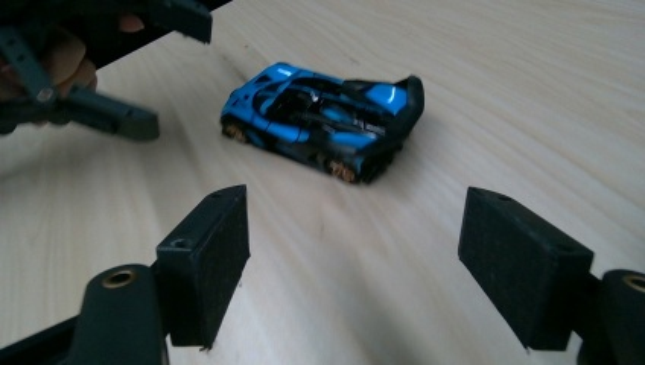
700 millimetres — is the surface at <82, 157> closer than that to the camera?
yes

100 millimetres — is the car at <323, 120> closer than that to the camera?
no

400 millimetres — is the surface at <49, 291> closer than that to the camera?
yes

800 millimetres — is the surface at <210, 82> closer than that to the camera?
yes

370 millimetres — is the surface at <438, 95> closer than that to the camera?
yes

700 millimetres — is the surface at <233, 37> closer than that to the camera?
yes

